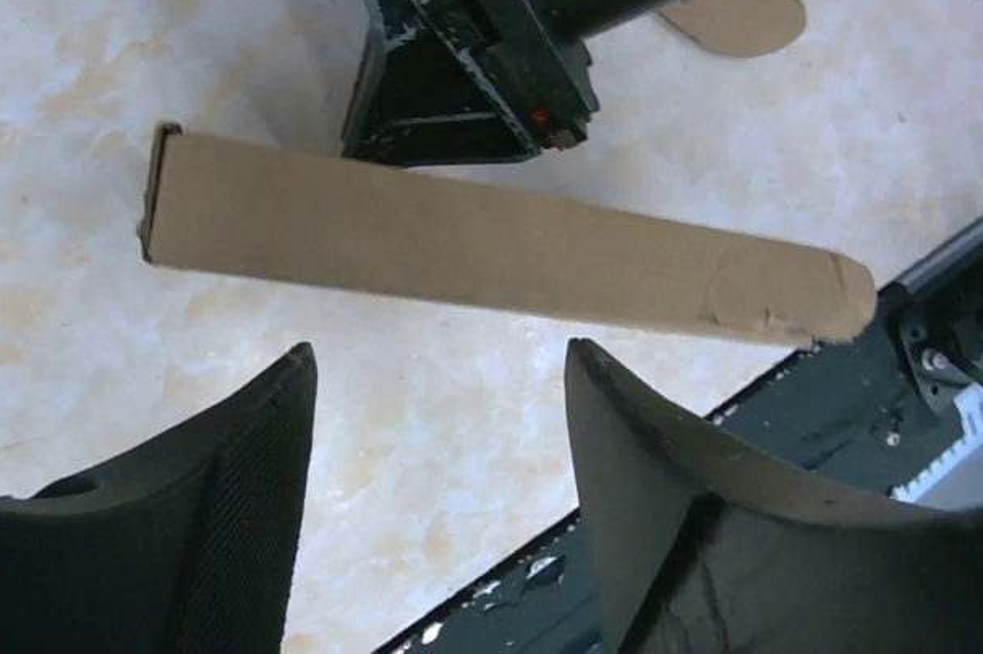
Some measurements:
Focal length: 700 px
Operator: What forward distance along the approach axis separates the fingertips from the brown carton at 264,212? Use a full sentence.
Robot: The approach depth from the fingertips to the brown carton at 264,212 is about 28 mm.
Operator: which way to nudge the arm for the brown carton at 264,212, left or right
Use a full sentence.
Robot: Measured against the claw, the brown carton at 264,212 lies left.
